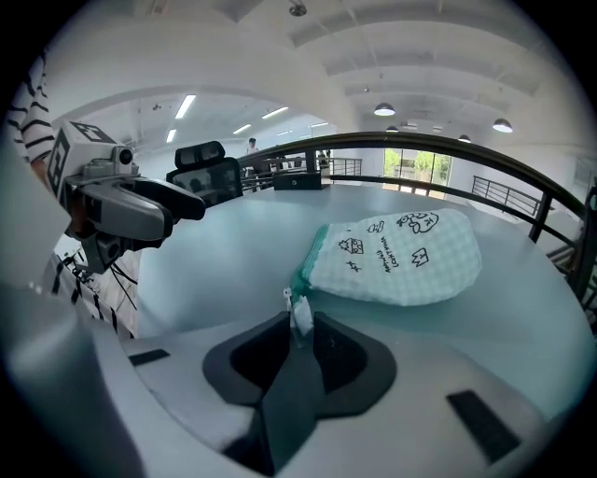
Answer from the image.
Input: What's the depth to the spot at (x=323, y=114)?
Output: The z-distance from the camera to the spot at (x=323, y=114) is 351.4 centimetres.
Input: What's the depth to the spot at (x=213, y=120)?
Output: The distance between the lens and the spot at (x=213, y=120) is 315.9 centimetres.
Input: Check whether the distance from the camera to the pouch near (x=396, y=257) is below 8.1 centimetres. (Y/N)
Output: N.
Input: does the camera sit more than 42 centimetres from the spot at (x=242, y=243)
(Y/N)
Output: N.
